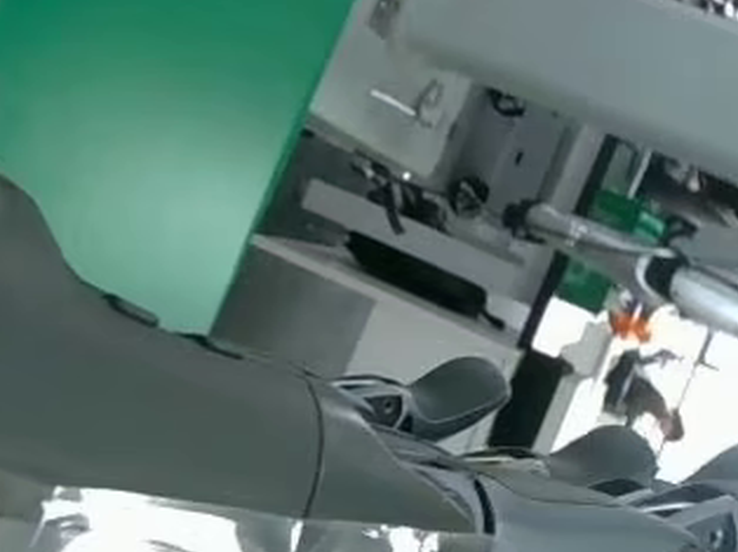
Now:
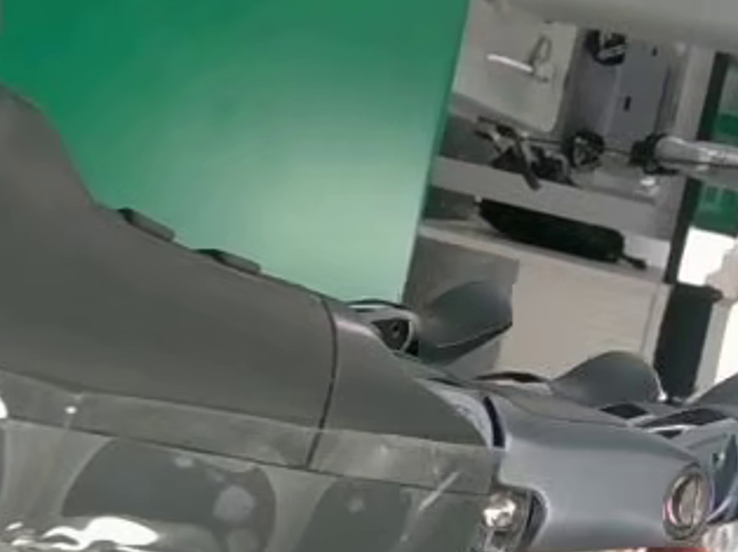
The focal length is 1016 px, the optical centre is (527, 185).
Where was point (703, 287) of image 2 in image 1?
[556, 359]
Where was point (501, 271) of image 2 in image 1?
[356, 307]
